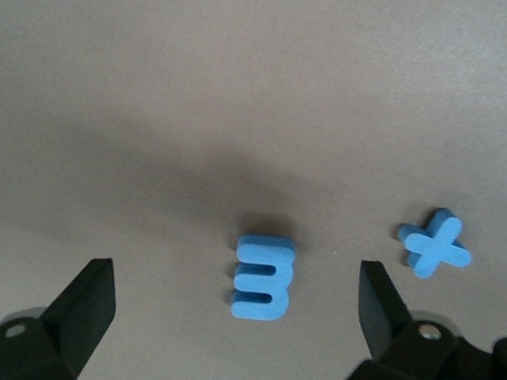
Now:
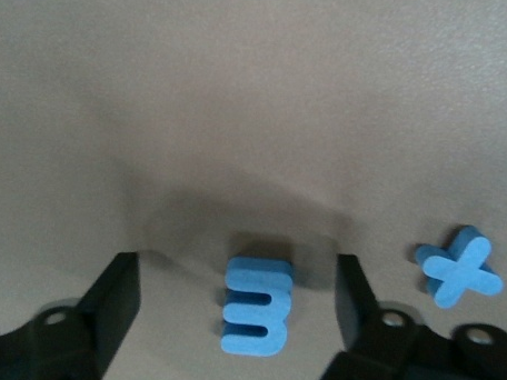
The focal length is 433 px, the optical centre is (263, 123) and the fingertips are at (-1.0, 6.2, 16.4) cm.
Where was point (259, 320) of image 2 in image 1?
[265, 288]
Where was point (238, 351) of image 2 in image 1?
[246, 316]
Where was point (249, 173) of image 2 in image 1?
[258, 162]
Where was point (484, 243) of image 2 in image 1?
[456, 223]
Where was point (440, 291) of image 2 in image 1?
[419, 264]
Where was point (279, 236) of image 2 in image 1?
[282, 215]
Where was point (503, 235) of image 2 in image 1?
[472, 216]
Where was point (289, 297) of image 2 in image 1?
[291, 268]
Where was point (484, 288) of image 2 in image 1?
[455, 261]
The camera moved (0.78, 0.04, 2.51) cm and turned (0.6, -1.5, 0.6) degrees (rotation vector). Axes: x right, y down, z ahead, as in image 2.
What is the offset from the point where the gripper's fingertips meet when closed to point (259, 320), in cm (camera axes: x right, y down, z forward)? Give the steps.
In image 1: (265, 288)
Lens distortion: small
Corrected for the turn = (265, 288) rotated by (-0.6, 1.5, -0.6) degrees = (278, 293)
Shift in y = 293 - 320 = -27 px
Pixels from centre = 293 - 123 = 170 px
Depth = (focal length * move down - pixels from centre * move ahead) / shift = (433 * 0.04 - 170 * 2.51) / (-27) = (17.32 - 426.7) / (-27) = -409.38 / (-27) = 15.2 cm
Right of the camera = (x - centre x) * depth / focal length = (259 - 263) * 15.2 / 433 = -0.1 cm
Down from the camera = (y - centre y) * depth / focal length = (320 - 123) * 15.2 / 433 = 6.9 cm
From the fingertips = (right, down, depth) - fingertips = (-0.1, 6.9, 15.2) - (-1.0, 6.2, 16.4) = (0.9, 0.7, -1.2) cm
If I closed now, would that point be between the fingertips? yes
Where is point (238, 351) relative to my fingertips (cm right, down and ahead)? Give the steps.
In image 1: (246, 316)
Lens distortion: small
Corrected for the turn = (246, 316) rotated by (-0.6, 1.5, -0.6) degrees = (259, 321)
Shift in y = 321 - 351 = -30 px
Pixels from centre = 321 - 123 = 198 px
Depth = (focal length * move down - pixels from centre * move ahead) / shift = (433 * 0.04 - 198 * 2.51) / (-30) = (17.32 - 496.98) / (-30) = -479.66 / (-30) = 16.0 cm
Right of the camera = (x - centre x) * depth / focal length = (238 - 263) * 16.0 / 433 = -0.9 cm
Down from the camera = (y - centre y) * depth / focal length = (351 - 123) * 16.0 / 433 = 8.4 cm
From the fingertips = (right, down, depth) - fingertips = (-0.9, 8.4, 16.0) - (-1.0, 6.2, 16.4) = (0.1, 2.2, -0.4) cm
If I closed now, would that point be between the fingertips? no
